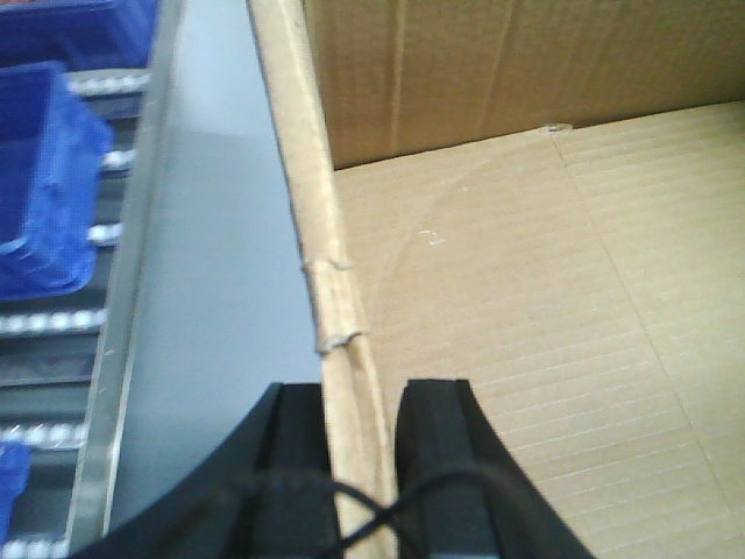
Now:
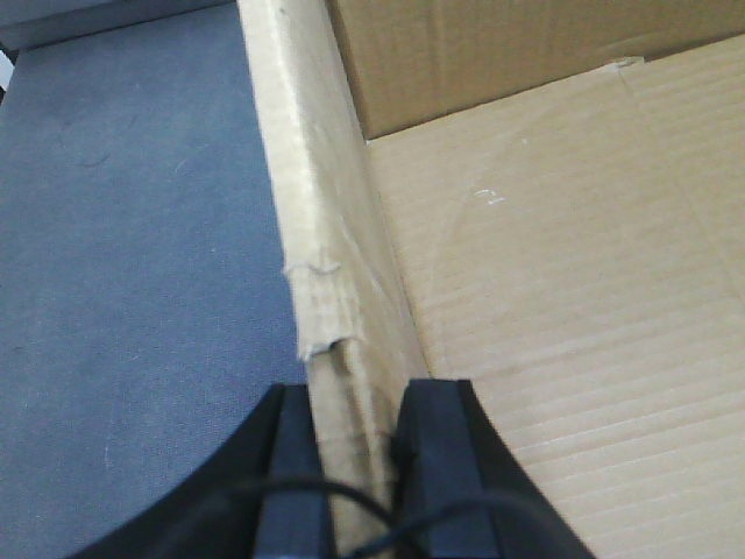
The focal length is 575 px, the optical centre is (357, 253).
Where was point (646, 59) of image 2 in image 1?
[574, 127]
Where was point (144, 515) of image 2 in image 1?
on the gripper
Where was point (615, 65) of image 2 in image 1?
[547, 129]
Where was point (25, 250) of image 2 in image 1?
out of view
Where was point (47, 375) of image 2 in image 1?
out of view
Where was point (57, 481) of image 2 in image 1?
out of view
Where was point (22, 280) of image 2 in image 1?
out of view
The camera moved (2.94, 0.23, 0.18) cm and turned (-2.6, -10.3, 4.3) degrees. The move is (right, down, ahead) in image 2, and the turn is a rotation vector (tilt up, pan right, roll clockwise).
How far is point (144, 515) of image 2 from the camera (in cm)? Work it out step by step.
Same point in image 1: it moves with the camera, so can't triangulate
Estimated depth ~ 7.0 cm
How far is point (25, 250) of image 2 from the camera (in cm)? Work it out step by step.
Same point in image 1: out of view, so can't triangulate
Estimated depth ~ 56.8 cm
